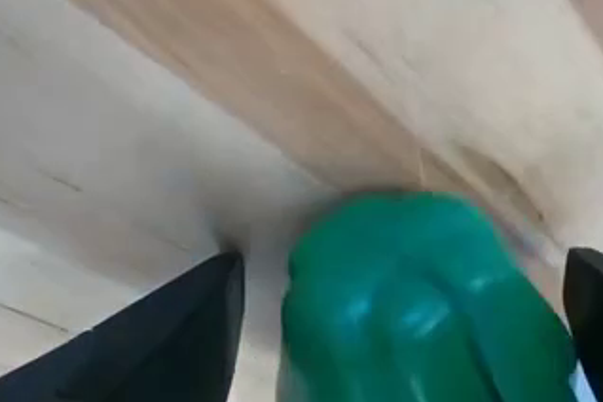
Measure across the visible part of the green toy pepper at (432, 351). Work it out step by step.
Actual span: about 4.6 cm
Opposite edges: (283, 351), (573, 351)
Span in pixels = 573 - 283 = 290 px
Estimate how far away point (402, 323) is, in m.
0.09
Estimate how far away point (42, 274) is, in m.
0.11
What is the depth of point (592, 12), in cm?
8.0
